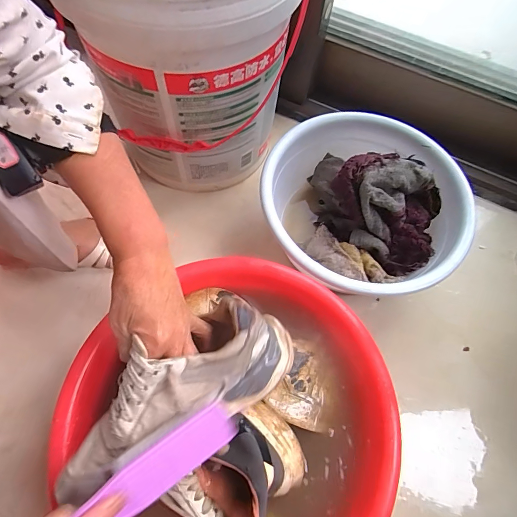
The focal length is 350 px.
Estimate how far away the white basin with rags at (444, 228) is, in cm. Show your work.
Opposite edges: (261, 205), (475, 205)
Real size across the line of sight ≈ 35.3 cm
Apparent size = 475 − 261 = 214 px
Distance = focal length × real size / apparent size = 350 × 35.3 / 214 = 57.7 cm
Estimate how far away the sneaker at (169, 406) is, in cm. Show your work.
Opposite edges: (55, 488), (293, 349)
Real size across the line of sight ≈ 25.8 cm
Apparent size = √((293 − 55)² + (488 − 349)²) = 276 px
Distance = focal length × real size / apparent size = 350 × 25.8 / 276 = 32.7 cm
